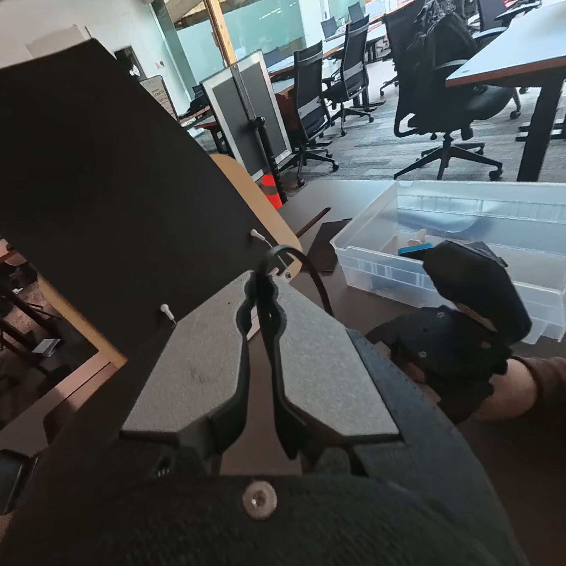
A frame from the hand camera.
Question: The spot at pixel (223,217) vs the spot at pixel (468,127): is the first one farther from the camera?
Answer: No

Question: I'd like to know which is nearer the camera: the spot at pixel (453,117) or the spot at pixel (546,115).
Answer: The spot at pixel (546,115)

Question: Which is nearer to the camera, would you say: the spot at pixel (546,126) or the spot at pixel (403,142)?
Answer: The spot at pixel (546,126)

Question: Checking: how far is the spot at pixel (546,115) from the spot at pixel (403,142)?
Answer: Roughly 1.72 m

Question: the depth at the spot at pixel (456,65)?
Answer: Roughly 1.61 m

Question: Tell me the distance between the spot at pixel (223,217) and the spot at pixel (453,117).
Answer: Roughly 1.95 m

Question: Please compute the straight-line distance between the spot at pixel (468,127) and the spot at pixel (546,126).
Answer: Roughly 0.59 m

